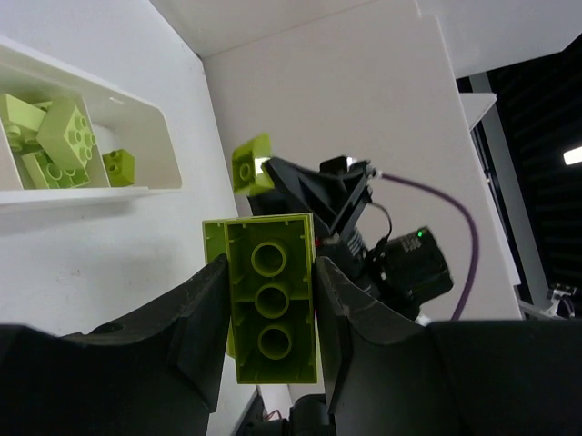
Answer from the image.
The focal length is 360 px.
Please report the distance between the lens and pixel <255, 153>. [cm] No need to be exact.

I'd say 28 centimetres.

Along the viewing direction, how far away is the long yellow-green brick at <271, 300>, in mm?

It's about 146 millimetres away.

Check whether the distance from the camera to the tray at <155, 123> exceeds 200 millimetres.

Yes.

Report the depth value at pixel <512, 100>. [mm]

It's 3494 millimetres away.

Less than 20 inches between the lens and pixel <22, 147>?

Yes.

